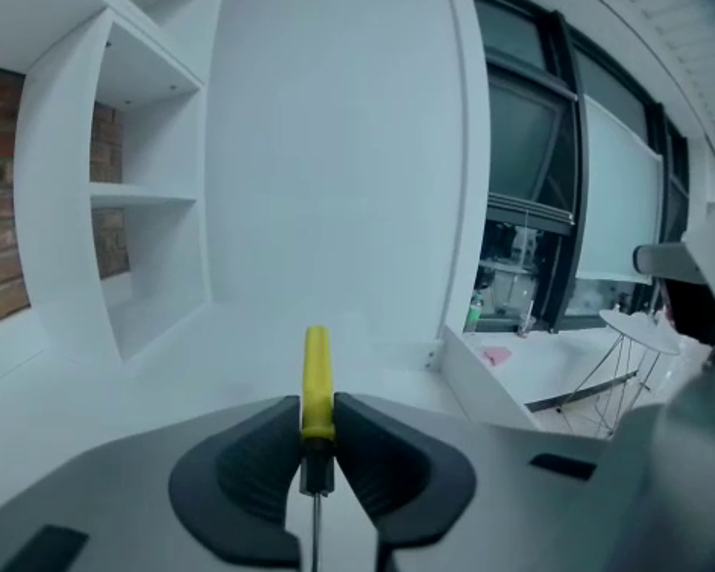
If you measured from the camera, would the surface at 468,113 or the surface at 298,377 be closer? Answer: the surface at 298,377
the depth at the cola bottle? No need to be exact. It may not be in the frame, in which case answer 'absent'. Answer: absent
Where along the depth axis is the surface at 447,370, counting from the camera? No need to be exact. Answer: around 50 centimeters
